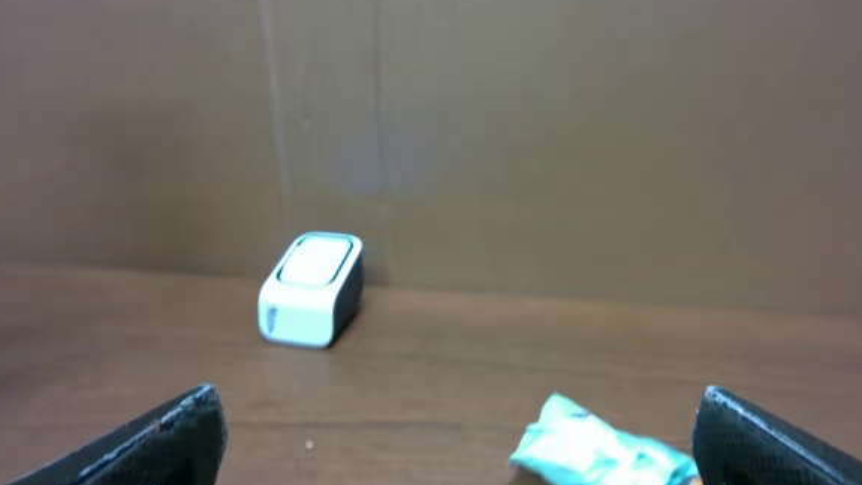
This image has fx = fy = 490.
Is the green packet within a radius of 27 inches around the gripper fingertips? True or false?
True.

